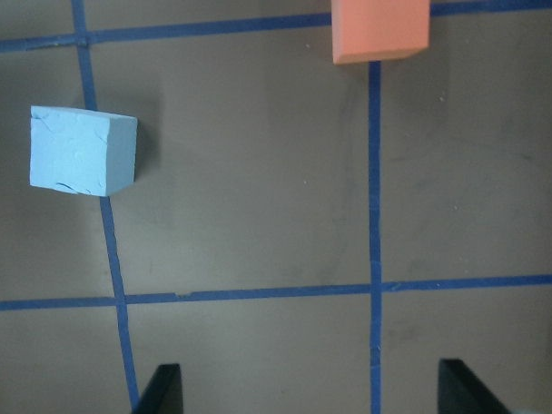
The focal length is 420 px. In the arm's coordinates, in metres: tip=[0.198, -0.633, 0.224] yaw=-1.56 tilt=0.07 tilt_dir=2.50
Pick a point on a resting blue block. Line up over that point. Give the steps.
Resting blue block: at (82, 151)
Going straight down, the gripper lands at: (300, 239)
Gap right in the image ≈ -0.161 m
Gap up in the image ≈ 0.085 m
Image right, in the arm's axes = (cos(yaw), sin(yaw)) = (cos(-1.56), sin(-1.56)) = (0.011, -1.000)
Image up, in the arm's axes = (-sin(yaw), cos(yaw)) = (1.000, 0.011)
Move = gap right × image right + gap up × image up = -0.161 × (0.011, -1.000) + 0.085 × (1.000, 0.011) = (0.083, 0.162) m
Target = tip + move = (0.198, -0.633) + (0.083, 0.162) = (0.281, -0.471) m
Length of the move = √(0.083² + 0.162²) = 0.182 m
Lined up already (within 0.02 m)? 0.182 ≥ 0.02, so no
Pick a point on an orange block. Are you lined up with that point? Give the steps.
Orange block: at (380, 29)
Going straight down, the gripper lands at: (300, 239)
Gap right in the image ≈ 0.055 m
Gap up in the image ≈ 0.159 m
Image right, in the arm's axes = (cos(yaw), sin(yaw)) = (cos(-1.56), sin(-1.56)) = (0.011, -1.000)
Image up, in the arm's axes = (-sin(yaw), cos(yaw)) = (1.000, 0.011)
Move = gap right × image right + gap up × image up = 0.055 × (0.011, -1.000) + 0.159 × (1.000, 0.011) = (0.160, -0.053) m
Target = tip + move = (0.198, -0.633) + (0.160, -0.053) = (0.358, -0.686) m
Length of the move = √(0.160² + (-0.053)²) = 0.169 m
Lined up (within 0.02 m)? 0.169 ≥ 0.02, so no
